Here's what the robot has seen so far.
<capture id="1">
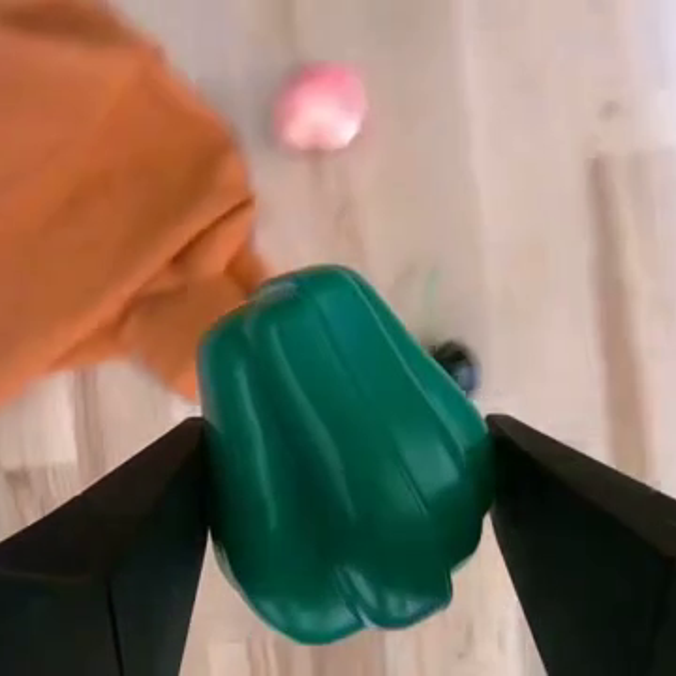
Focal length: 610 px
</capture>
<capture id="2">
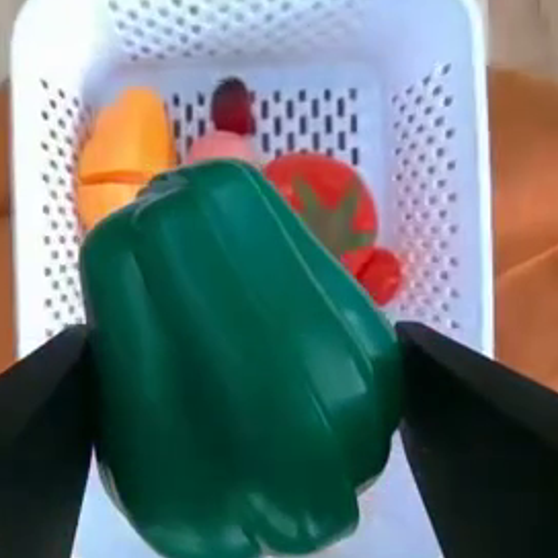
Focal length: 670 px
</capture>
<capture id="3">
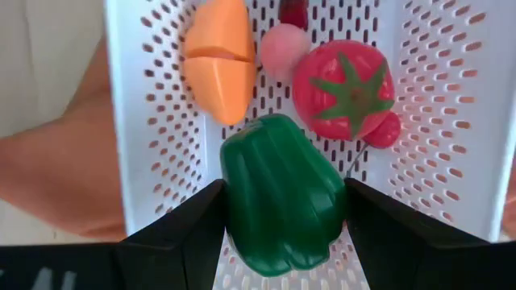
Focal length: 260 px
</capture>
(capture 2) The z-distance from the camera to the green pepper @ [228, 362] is 8.4 cm.
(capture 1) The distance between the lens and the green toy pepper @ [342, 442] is 8.4 cm.
